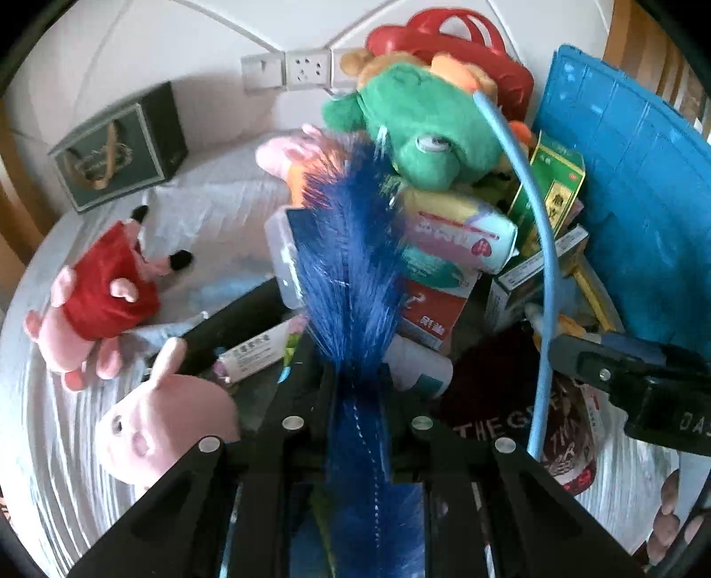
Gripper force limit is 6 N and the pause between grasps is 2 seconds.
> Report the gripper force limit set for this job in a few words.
6 N
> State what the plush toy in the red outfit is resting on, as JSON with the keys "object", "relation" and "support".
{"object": "plush toy in red outfit", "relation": "on", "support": "table covered with a pale, shiny sheet"}
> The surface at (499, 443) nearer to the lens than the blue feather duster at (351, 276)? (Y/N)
Y
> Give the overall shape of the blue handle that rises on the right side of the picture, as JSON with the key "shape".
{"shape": "long, thin and curved"}
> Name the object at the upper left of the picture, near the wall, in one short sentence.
It is a dark green box with a tan handle.
